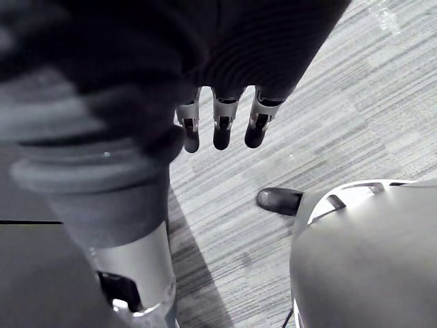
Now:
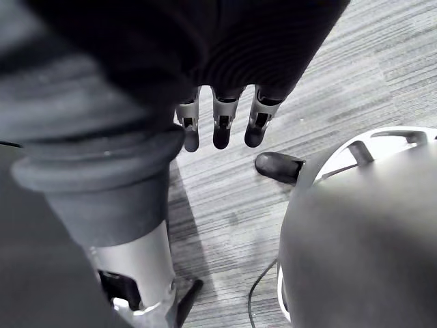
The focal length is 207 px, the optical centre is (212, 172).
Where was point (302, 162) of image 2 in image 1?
[301, 194]
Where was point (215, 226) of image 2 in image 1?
[229, 269]
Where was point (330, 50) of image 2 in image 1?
[302, 94]
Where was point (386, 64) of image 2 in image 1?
[354, 98]
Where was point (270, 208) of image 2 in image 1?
[280, 243]
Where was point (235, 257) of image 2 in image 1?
[255, 301]
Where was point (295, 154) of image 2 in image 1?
[292, 187]
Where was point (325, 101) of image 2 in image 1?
[308, 136]
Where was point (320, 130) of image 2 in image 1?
[310, 161]
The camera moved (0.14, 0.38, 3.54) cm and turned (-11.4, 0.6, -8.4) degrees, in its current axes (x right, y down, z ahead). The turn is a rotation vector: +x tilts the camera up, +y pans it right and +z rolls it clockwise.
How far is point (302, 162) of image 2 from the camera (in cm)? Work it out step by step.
Same point in image 1: (301, 194)
Lens distortion: small
Without the rotation = (301, 194) rotated by (11.4, -0.6, 8.4) degrees = (297, 165)
Shift in x = 297 - 302 = -5 px, too small to triangulate
Depth by eye: about 48.1 cm
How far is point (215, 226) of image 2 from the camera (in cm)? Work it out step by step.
Same point in image 1: (229, 269)
Lens distortion: small
Without the rotation = (229, 269) rotated by (11.4, -0.6, 8.4) degrees = (215, 224)
Shift in y = 224 - 226 = -2 px, too small to triangulate
Depth by eye: about 57.3 cm
